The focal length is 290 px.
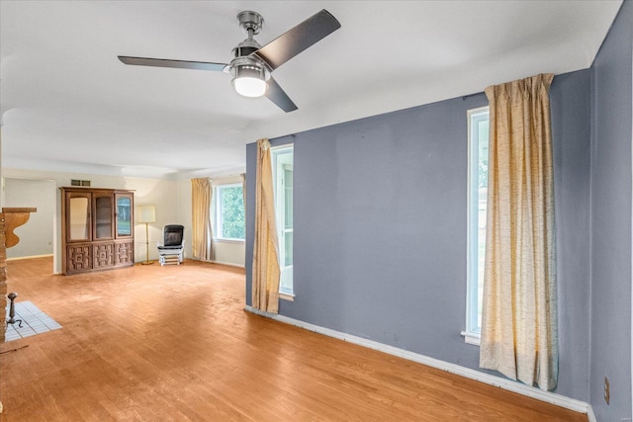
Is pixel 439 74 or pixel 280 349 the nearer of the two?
pixel 439 74

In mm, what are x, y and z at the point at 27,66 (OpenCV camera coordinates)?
(-2137, -1067, 2107)

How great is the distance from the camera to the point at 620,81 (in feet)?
4.42

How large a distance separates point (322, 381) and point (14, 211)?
10.8ft

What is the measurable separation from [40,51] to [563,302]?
3.89m

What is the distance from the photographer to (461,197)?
2.27 m

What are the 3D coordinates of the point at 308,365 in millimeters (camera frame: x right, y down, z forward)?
(-71, 1311, 2424)

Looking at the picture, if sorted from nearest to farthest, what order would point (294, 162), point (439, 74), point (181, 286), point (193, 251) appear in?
point (439, 74) → point (294, 162) → point (181, 286) → point (193, 251)

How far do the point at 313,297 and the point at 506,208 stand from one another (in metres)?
2.04

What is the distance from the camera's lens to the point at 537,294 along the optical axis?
188 centimetres

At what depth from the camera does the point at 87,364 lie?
2432mm

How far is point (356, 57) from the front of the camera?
6.73ft

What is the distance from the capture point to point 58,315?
3.59 meters

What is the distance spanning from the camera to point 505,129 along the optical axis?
2004 mm

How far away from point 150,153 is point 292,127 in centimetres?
338

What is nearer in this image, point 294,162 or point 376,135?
point 376,135

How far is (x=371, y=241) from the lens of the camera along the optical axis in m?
2.73

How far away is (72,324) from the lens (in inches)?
130

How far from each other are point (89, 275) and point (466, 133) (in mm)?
7168

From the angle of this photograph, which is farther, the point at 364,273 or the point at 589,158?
the point at 364,273

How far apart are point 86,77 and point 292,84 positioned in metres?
1.65

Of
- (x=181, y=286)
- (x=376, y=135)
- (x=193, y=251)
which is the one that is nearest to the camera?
(x=376, y=135)

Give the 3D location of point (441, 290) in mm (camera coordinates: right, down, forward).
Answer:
(1030, 651, 2348)
